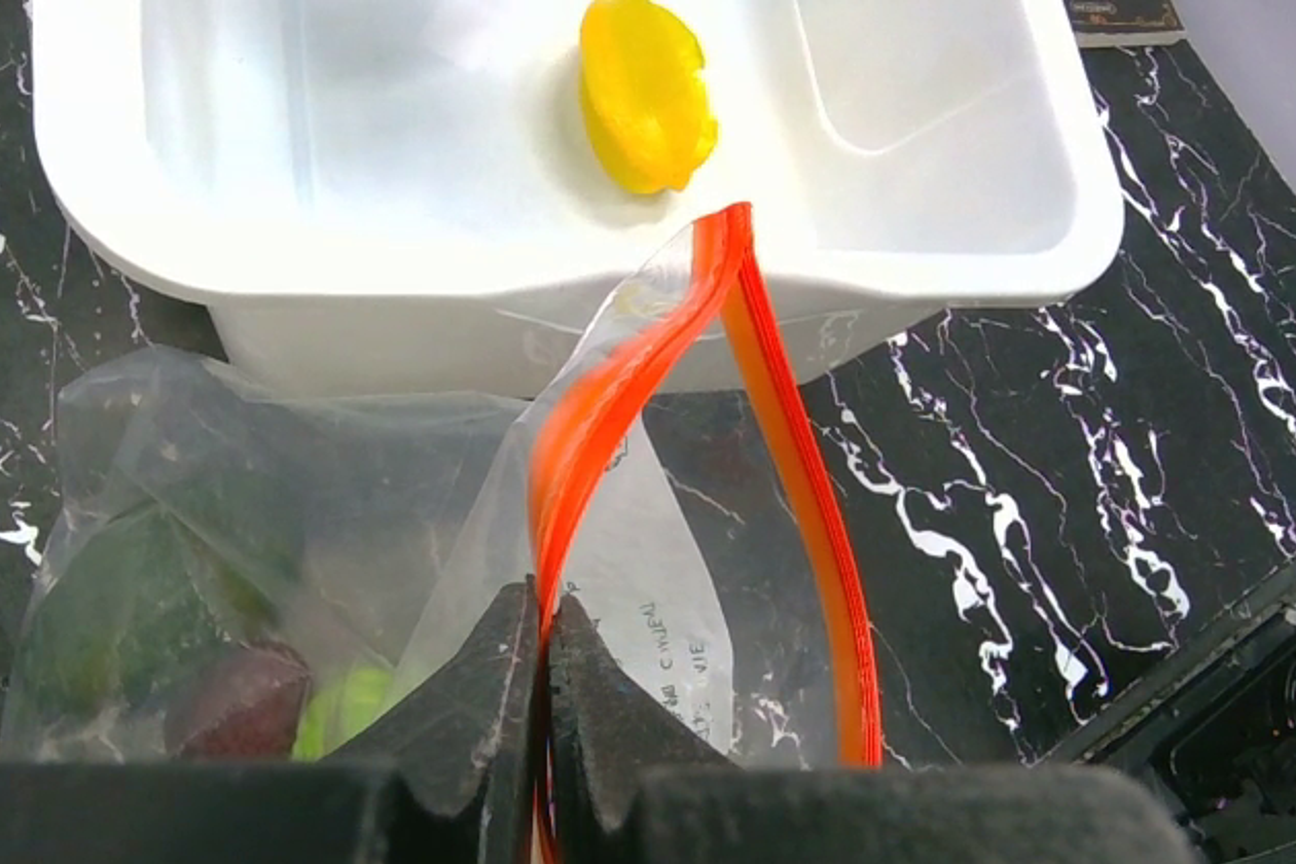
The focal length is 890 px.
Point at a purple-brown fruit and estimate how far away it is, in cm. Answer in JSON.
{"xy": [233, 714], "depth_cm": 30.4}
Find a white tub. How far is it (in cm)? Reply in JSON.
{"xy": [317, 159], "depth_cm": 37.3}
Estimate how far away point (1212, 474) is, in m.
0.468
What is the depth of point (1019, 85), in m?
0.311
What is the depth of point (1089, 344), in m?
0.469
